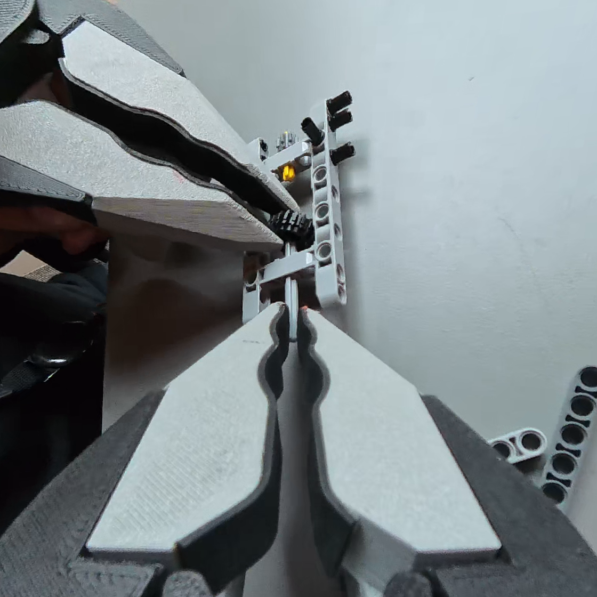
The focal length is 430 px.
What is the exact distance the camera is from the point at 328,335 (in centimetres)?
11.7

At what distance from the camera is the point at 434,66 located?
7.17 inches

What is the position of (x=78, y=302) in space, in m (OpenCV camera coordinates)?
(-0.139, 0.006, 0.272)

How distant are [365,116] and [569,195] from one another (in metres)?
0.09

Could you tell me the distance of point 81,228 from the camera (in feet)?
0.69

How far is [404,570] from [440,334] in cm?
9.1

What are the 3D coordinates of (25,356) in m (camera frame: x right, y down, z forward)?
(-0.139, 0.032, 0.216)

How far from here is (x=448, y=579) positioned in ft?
0.18

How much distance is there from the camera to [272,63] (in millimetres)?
225

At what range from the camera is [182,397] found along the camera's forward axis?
0.09 m

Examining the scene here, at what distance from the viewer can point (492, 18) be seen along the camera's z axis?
0.18 meters

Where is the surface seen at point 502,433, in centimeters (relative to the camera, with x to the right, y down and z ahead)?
(6.0, 4.1, 12.1)

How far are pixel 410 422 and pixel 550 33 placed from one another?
156mm

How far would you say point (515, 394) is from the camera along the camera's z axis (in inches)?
4.89

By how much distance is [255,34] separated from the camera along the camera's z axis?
0.24 meters
